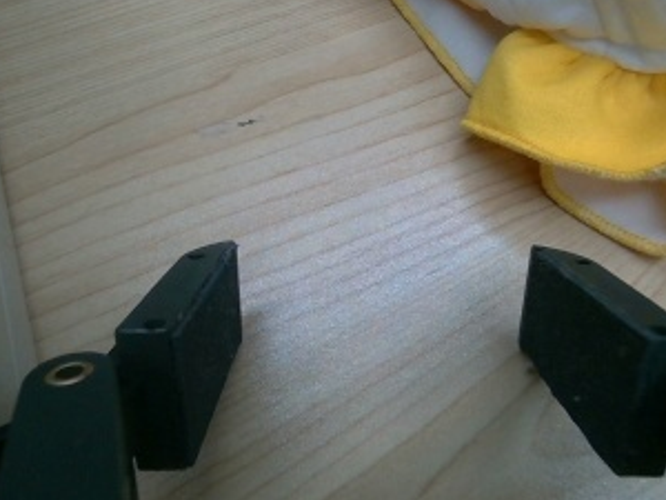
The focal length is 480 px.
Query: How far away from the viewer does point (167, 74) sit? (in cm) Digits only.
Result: 14.8
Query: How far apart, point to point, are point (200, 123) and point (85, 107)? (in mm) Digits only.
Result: 35
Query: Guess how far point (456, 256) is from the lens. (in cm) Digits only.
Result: 11.6
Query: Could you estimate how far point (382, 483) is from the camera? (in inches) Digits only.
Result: 3.6
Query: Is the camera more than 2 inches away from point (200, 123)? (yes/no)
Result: Yes.
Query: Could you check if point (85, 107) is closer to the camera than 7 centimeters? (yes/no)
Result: No.
